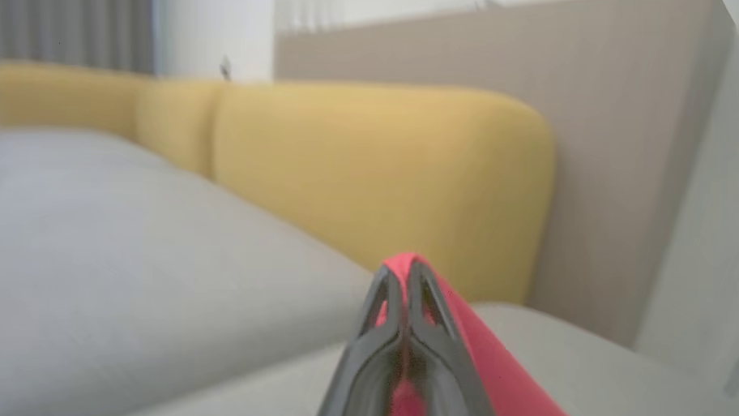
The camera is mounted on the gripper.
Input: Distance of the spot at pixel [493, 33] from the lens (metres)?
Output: about 0.927 m
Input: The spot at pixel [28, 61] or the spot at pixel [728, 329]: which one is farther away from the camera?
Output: the spot at pixel [28, 61]
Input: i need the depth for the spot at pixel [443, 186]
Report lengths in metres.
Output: about 0.660 m
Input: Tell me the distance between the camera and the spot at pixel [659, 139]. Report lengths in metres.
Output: about 0.669 m
